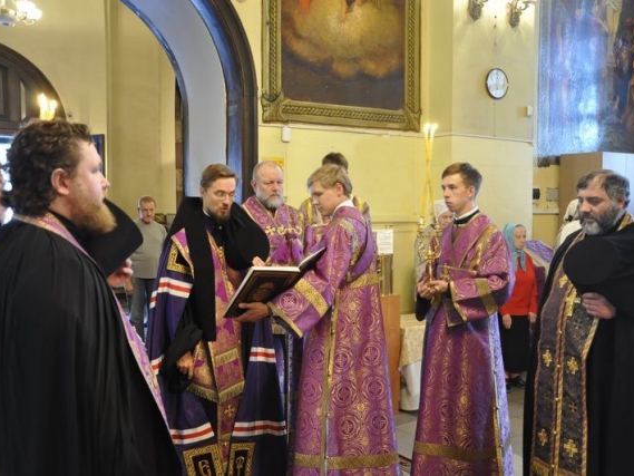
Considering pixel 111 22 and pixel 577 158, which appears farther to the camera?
pixel 111 22

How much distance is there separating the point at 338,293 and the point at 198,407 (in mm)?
905

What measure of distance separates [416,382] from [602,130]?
6311mm

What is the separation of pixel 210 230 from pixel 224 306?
1.31 feet

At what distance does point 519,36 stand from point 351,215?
5717 millimetres

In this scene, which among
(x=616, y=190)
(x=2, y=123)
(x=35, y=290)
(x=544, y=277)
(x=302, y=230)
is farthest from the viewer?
(x=2, y=123)

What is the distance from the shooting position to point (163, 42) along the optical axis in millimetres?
7087

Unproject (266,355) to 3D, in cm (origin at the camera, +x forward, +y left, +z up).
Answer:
(343, 27, -62)

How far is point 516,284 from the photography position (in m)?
6.27

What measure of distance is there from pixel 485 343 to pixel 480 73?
4875 mm

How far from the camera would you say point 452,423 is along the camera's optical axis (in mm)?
3450

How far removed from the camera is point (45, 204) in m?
1.77

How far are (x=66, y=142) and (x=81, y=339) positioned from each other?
54cm

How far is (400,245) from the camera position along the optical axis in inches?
290

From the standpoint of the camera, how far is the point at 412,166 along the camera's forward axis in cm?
745

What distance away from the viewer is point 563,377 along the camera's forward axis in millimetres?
2931

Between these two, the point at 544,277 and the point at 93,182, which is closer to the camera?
the point at 93,182

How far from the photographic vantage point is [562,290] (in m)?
3.00

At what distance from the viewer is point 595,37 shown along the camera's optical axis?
9.73 meters

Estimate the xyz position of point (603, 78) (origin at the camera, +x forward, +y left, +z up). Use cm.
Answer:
(990, -440, 245)

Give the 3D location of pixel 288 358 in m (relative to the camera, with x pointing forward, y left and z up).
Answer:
(4.02, 0.18, -0.75)

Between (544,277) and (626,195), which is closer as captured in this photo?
(626,195)

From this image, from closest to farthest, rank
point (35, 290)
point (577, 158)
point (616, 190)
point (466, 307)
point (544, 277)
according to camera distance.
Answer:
1. point (35, 290)
2. point (616, 190)
3. point (466, 307)
4. point (544, 277)
5. point (577, 158)
